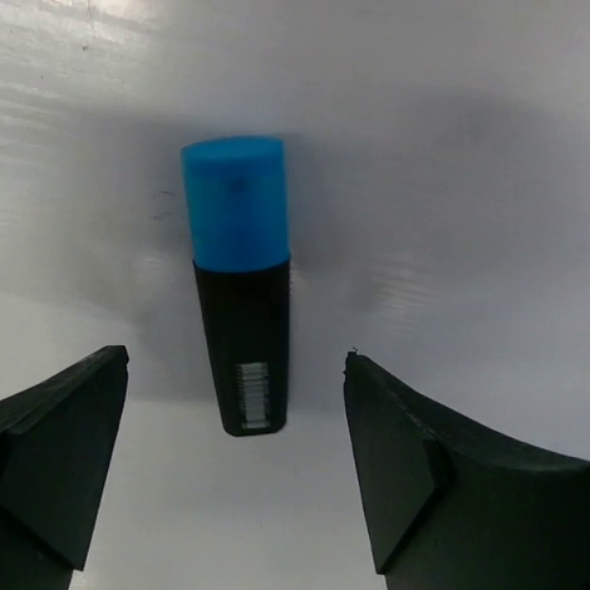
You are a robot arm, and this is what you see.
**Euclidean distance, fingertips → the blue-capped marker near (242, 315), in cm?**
About 1.5 cm.

